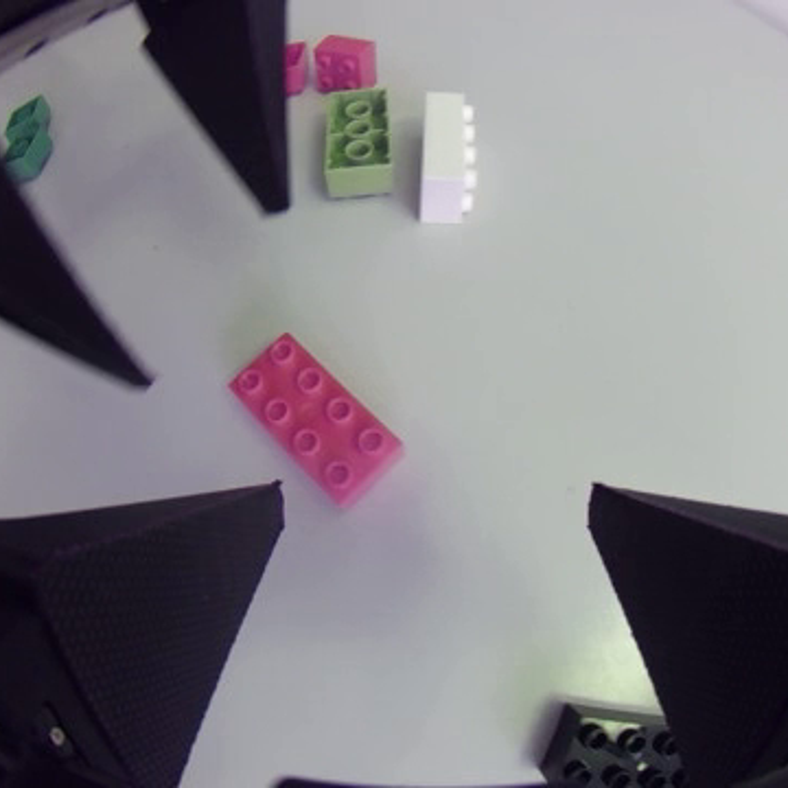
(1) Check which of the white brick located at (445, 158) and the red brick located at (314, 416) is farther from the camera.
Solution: the white brick
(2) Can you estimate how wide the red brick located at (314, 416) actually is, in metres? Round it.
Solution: about 0.03 metres
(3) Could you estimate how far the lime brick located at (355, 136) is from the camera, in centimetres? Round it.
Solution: about 22 centimetres
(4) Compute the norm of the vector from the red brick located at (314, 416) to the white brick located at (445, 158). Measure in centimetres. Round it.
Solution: about 12 centimetres
